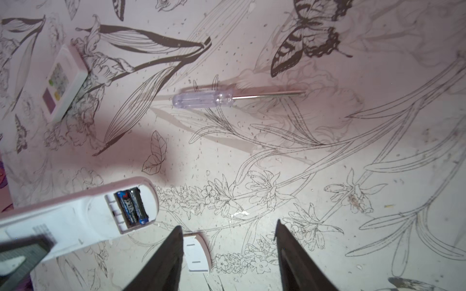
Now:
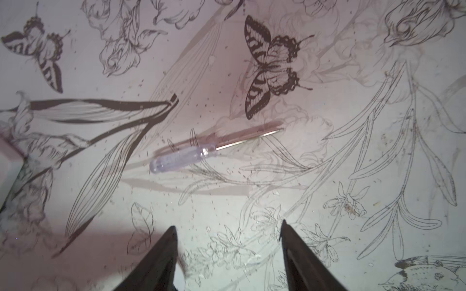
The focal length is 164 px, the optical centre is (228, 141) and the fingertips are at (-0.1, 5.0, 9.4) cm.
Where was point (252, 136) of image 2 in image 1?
[271, 95]
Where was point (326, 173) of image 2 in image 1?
[338, 154]
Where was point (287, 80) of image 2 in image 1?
[325, 42]
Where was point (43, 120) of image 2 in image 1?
[106, 43]
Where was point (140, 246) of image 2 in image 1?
[152, 168]
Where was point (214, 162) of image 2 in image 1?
[228, 112]
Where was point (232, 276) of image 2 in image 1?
[217, 222]
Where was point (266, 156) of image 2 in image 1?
[279, 119]
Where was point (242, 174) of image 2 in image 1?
[251, 131]
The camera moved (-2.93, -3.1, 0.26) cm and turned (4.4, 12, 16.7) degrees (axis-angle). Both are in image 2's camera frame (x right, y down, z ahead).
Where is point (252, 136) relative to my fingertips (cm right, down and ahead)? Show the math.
Same point in image 1: (271, 95)
Lens distortion: small, but non-square pixels can throw off triangulation
Depth by eye ≈ 17.1 cm
Right of the camera = (x - centre x) * depth / focal length = (252 - 228) * 17.1 / 164 = 2.5 cm
Down from the camera = (y - centre y) * depth / focal length = (136 - 141) * 17.1 / 164 = -0.5 cm
Offset = (right, down, depth) - fingertips = (2.5, -0.5, 17.1) - (-0.1, 5.0, 9.4) = (2.6, -5.5, 7.7) cm
Is that point where the fingertips would close? no
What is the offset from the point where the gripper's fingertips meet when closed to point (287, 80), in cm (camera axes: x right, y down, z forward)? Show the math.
Same point in image 1: (325, 42)
Lens distortion: small
Corrected for the turn = (325, 42) rotated by (-4.4, -12, -16.7) degrees = (255, 49)
Parallax in x = 255 - 287 = -32 px
Pixels from centre = 255 - 228 = 27 px
Depth = (focal length * move right - pixels from centre * move ahead) / parallax = (164 * (-2.93) - 27 * 0.26) / (-32) = (-480.52 - 7.02) / (-32) = -487.54 / (-32) = 15.2 cm
Right of the camera ≈ 5.5 cm
Down from the camera ≈ -5.3 cm
Offset = (right, down, depth) - fingertips = (5.5, -5.3, 15.2) - (-0.1, 5.0, 9.4) = (5.6, -10.3, 5.8) cm
Is that point where the fingertips would close? no
